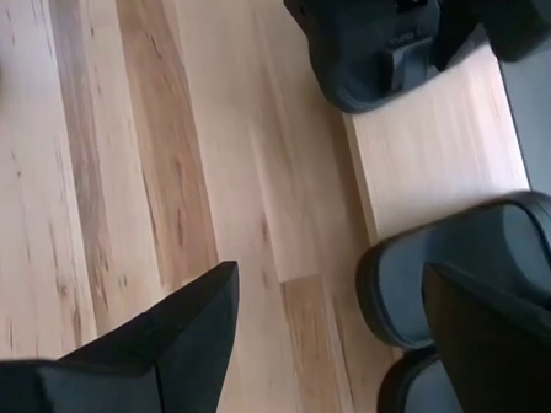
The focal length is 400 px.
Which is the more distant of the point at [89, 102] and the point at [402, 117]?
I think the point at [402, 117].
How far away does the point at [543, 253] sit from the point where this was shot?
307 millimeters.
What's the distance from my viewpoint to the point at [464, 344]?
I'd estimate 81 millimeters.
In this picture, how far from the camera is the point at [213, 63]?
330 millimeters, roughly.
The point at [60, 228] or the point at [347, 196], which one's closer?
Pretty sure it's the point at [60, 228].
I want to know how far the point at [402, 117] is from the point at [89, 102].
~245 millimeters
Can you estimate how far the point at [347, 196] is from the point at [213, 63]?
Close to 160 millimeters.
